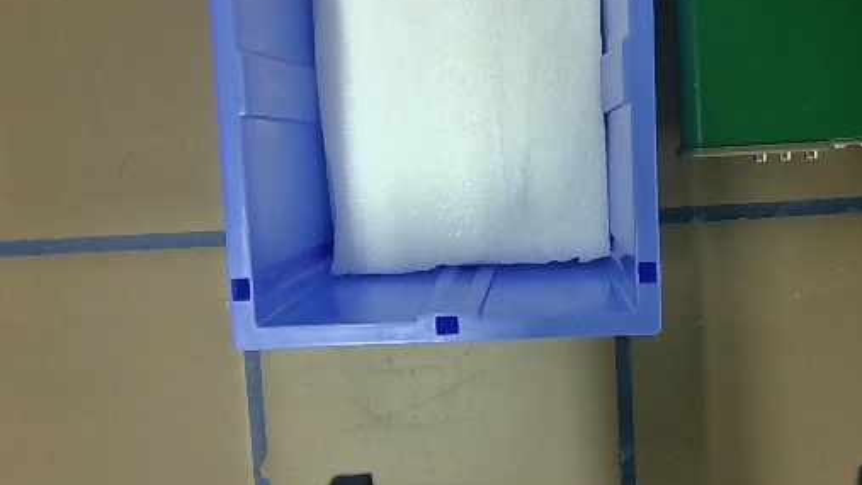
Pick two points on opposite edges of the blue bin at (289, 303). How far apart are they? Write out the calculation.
True size ≈ 20.0 cm
Opposite edges: (217, 74), (652, 63)
Size in pixels = √((652 − 217)² + (74 − 63)²) = 435 px
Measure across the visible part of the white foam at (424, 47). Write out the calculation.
True size ≈ 16.6 cm
Opposite edges: (316, 53), (598, 39)
Size in pixels = √((598 − 316)² + (53 − 39)²) = 282 px
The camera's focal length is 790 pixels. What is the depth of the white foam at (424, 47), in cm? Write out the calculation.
Distance = focal length × true size ÷ size in pixels = 790 × 16.6 ÷ 282 = 46.5 cm
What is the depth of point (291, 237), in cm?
42.3
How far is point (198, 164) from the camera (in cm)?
50.0
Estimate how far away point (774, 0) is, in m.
0.427
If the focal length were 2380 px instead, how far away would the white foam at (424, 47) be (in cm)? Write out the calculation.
Distance = focal length × true size ÷ size in pixels = 2380 × 16.6 ÷ 282 = 140.1 cm
